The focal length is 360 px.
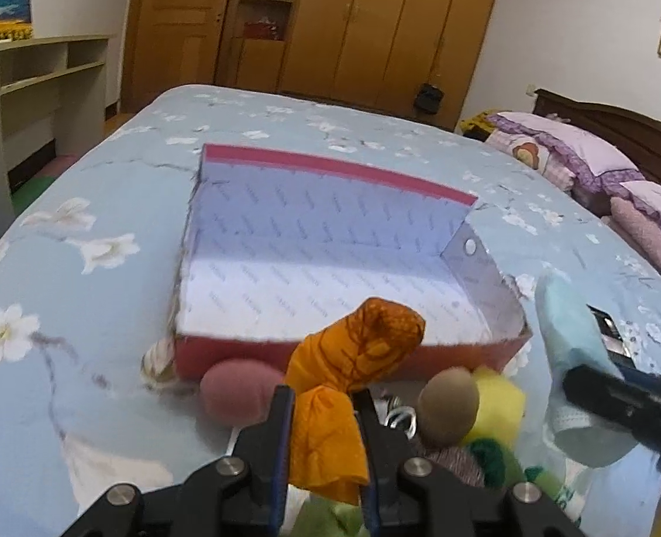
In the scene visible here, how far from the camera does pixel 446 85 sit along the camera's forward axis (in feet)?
8.975

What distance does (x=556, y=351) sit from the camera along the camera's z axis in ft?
0.470

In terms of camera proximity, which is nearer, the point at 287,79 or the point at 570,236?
the point at 570,236

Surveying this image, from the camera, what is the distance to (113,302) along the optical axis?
0.234 metres

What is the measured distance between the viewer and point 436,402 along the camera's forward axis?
189 millimetres

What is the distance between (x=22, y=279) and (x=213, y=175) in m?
0.196

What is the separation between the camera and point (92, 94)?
152.3 cm

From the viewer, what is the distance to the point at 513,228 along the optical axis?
62.9 cm

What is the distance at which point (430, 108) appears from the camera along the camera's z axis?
108.00 inches

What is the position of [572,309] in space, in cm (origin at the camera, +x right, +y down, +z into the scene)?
(13.1, 1.8, 16.0)

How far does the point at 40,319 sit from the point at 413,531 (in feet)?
0.899

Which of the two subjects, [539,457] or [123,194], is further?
[123,194]

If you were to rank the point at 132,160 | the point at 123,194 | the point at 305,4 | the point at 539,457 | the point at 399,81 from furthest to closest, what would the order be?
the point at 399,81 > the point at 305,4 > the point at 132,160 > the point at 123,194 > the point at 539,457

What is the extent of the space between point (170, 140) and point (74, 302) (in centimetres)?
43.8

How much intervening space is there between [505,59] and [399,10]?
920mm

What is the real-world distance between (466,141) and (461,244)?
1242mm

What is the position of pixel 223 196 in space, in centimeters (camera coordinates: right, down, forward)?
(-9.5, -6.6, 30.8)

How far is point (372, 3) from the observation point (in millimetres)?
2242

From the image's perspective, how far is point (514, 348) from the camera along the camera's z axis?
269mm

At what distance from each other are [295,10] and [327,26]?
11.03 inches

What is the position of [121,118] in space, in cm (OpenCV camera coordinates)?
(-182.6, -139.3, 260.6)

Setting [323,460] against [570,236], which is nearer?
[323,460]

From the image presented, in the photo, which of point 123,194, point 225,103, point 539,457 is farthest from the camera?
point 225,103
